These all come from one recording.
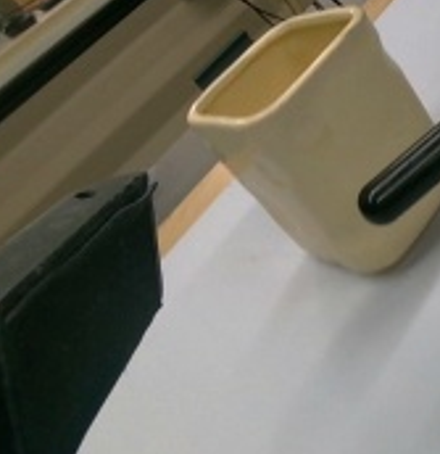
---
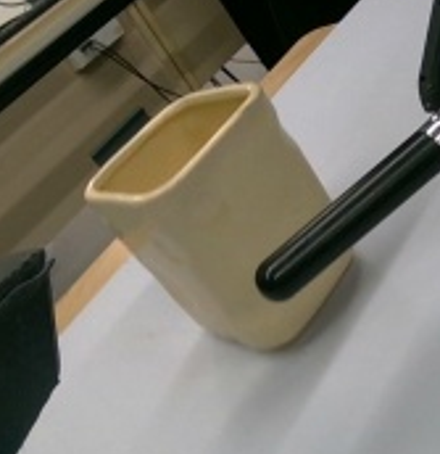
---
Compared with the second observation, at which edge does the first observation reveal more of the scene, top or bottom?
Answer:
Bottom
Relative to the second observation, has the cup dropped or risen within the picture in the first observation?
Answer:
Risen
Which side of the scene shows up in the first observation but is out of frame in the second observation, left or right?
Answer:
Left
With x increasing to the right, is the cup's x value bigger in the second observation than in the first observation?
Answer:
No
